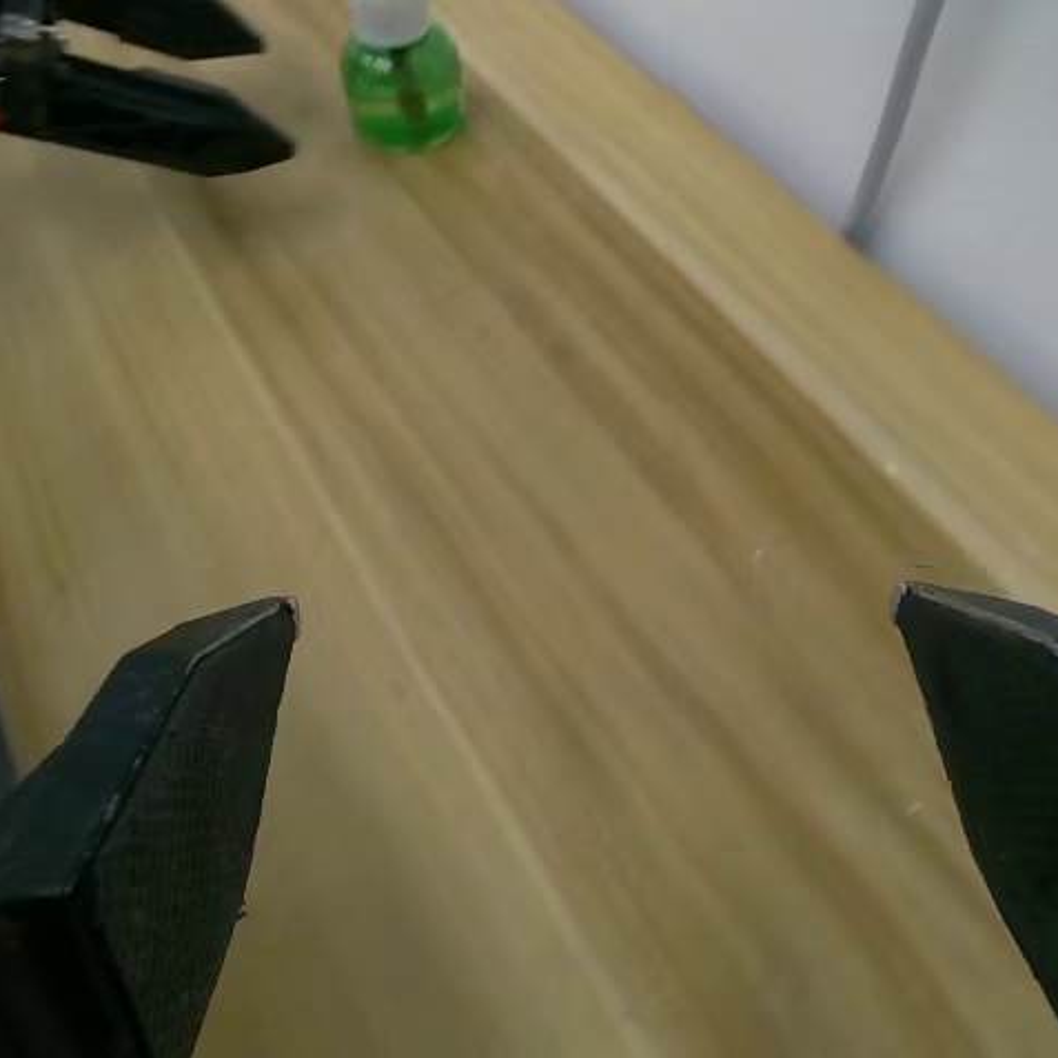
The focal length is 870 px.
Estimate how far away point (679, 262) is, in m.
0.302
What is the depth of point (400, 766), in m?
0.211
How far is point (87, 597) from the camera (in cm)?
24.3
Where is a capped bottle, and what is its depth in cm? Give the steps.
Pixel: (402, 78)
Endpoints: (342, 76), (462, 76)
Size in the image = 462 - 342 = 120 px
True size ≈ 4.7 cm
Distance from the camera = focal length · true size / size in the image = 870 · 4.7 / 120 = 34.1 cm
